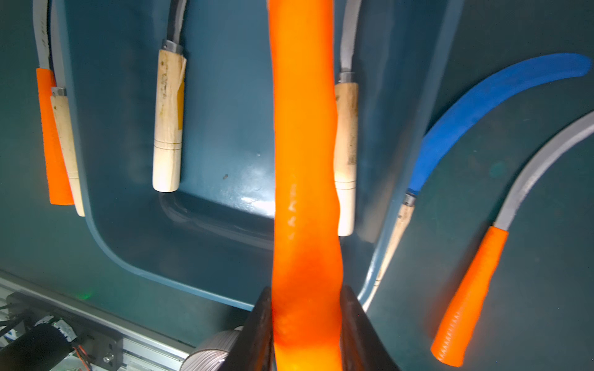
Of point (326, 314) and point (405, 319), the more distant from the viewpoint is point (405, 319).
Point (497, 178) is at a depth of 18.7cm.
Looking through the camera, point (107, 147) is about 17.1cm away.
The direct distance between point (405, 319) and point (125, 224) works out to 30.2cm.
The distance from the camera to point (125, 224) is 19.2cm.
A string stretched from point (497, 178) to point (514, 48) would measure 9.9cm.
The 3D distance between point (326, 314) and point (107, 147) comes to 20.8cm.
